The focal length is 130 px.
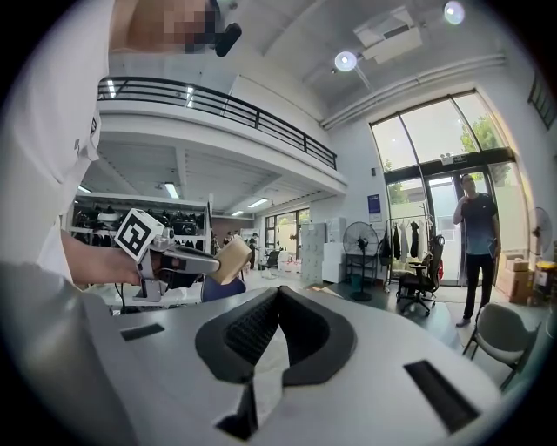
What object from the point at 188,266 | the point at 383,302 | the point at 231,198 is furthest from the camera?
the point at 231,198

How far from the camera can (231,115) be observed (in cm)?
194.7

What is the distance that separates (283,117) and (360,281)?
416.4cm

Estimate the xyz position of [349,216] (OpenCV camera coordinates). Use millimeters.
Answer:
(1835, -148, 3208)

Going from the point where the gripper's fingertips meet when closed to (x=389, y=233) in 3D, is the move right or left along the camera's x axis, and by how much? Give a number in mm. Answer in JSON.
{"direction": "right", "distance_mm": 2456}

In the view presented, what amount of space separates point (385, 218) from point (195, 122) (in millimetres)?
3896

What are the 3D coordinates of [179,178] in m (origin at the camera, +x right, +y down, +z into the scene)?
(-2.245, -0.992, 2.469)

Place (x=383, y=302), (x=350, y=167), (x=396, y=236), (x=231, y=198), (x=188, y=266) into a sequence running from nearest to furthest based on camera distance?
(x=188, y=266), (x=383, y=302), (x=396, y=236), (x=350, y=167), (x=231, y=198)

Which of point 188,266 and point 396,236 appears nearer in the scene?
point 188,266

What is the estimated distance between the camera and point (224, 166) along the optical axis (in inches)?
96.10

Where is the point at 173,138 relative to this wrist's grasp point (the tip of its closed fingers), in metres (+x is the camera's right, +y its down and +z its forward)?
(-1.349, -1.121, 1.139)

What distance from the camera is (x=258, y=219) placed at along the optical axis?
5.11m

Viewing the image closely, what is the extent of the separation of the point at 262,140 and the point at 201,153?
111.7 centimetres

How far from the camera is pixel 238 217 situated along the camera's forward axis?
5034 mm

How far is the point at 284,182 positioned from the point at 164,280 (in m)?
3.28

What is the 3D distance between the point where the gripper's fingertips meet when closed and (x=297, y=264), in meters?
4.59

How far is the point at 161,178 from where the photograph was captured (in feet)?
8.38

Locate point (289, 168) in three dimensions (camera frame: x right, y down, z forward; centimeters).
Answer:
(17.7, -94.7, 222.4)

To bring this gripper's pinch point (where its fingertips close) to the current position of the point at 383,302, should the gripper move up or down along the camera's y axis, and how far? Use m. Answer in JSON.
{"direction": "down", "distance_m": 1.312}

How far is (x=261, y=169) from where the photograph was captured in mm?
2636

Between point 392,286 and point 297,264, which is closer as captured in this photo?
point 392,286

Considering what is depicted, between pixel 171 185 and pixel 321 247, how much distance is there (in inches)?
156.91

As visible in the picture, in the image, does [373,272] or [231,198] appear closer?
[373,272]

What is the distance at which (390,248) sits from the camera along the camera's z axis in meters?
2.36

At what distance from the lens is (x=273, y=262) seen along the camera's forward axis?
4236 mm

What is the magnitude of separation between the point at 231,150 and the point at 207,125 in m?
0.49

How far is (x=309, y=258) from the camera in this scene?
11.835 feet
